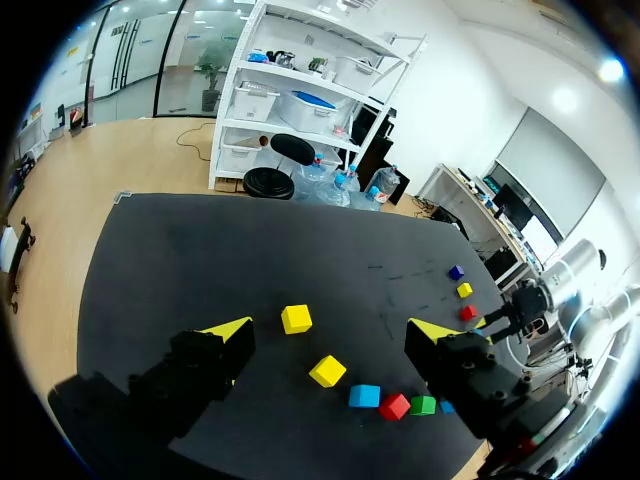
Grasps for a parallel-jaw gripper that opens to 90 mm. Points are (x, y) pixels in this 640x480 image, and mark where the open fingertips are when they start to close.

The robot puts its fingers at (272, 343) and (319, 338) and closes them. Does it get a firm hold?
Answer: No

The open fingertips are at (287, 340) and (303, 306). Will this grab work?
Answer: Yes

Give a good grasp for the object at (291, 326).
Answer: [[271, 331], [317, 320]]

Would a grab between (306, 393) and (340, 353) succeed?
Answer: Yes

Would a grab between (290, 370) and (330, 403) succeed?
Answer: No

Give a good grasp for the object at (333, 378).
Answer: [[309, 359], [338, 385]]

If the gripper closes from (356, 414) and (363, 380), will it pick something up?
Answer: Yes

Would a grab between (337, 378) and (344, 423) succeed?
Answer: No

